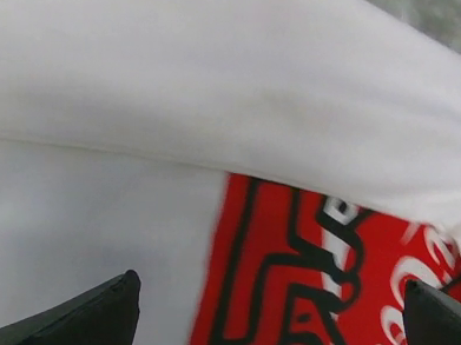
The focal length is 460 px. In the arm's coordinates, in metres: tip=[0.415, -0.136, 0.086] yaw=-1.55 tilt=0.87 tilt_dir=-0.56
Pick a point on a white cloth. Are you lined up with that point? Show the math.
White cloth: at (94, 85)
Where the gripper would land if lowered vertically: (193, 248)
Offset right in the picture ≈ -0.037 m
Offset up in the picture ≈ 0.067 m
Picture right, in the arm's axes = (cos(yaw), sin(yaw)) = (cos(-1.55), sin(-1.55)) = (0.021, -1.000)
Picture up, in the arm's axes = (-sin(yaw), cos(yaw)) = (1.000, 0.021)
Move = offset right × picture right + offset up × picture up = -0.037 × (0.021, -1.000) + 0.067 × (1.000, 0.021) = (0.066, 0.038) m
New position = tip + move = (0.415, -0.136) + (0.066, 0.038) = (0.481, -0.098) m
Length of the move = √(0.066² + 0.038²) = 0.076 m
Lined up (within 0.02 m)? 0.076 ≥ 0.02, so no
